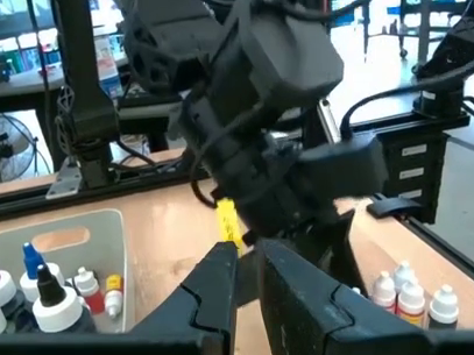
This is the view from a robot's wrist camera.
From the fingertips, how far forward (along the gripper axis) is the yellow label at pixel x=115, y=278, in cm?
21.8 cm or so.
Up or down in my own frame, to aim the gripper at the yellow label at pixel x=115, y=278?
The gripper should go down.
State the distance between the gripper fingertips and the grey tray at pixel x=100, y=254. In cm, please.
Distance is 30.3 cm.
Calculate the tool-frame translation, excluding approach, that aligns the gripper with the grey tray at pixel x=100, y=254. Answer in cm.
To center the grey tray at pixel x=100, y=254 on the tool axis, the gripper moves 12.0 cm to the left and 14.3 cm down.
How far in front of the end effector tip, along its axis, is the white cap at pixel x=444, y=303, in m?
It's 0.121 m.
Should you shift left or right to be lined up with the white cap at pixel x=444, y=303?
Right, judging by the image.
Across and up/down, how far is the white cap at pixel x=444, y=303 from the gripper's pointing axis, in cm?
Move 15.5 cm to the right and 11.3 cm down.
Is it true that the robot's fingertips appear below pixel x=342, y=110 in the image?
Yes.
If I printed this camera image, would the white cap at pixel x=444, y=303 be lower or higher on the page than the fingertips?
The white cap at pixel x=444, y=303 is lower in the camera image.
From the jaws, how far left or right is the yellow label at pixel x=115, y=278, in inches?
Close to 4.0 in to the left.
